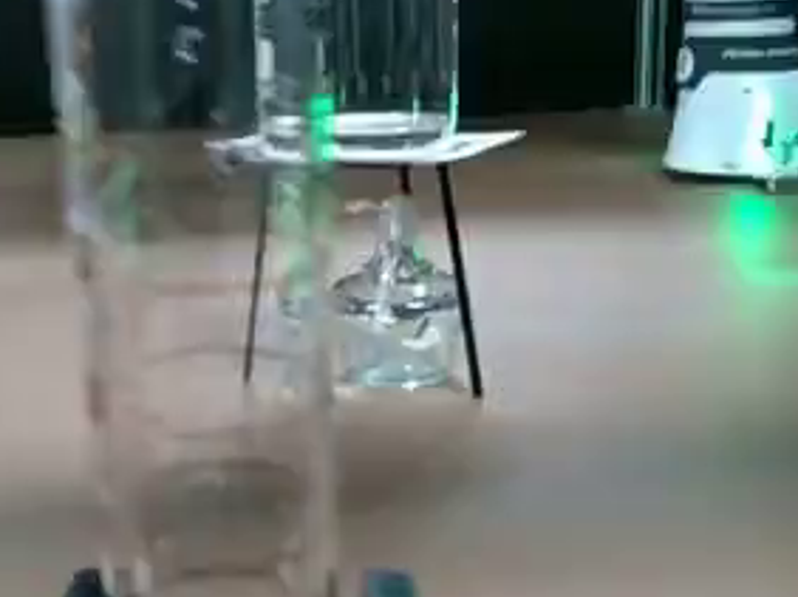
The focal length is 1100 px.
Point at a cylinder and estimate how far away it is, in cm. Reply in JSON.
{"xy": [207, 380], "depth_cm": 12.1}
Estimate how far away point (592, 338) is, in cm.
66.1
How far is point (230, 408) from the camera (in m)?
0.122
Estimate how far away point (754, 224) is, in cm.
94.0
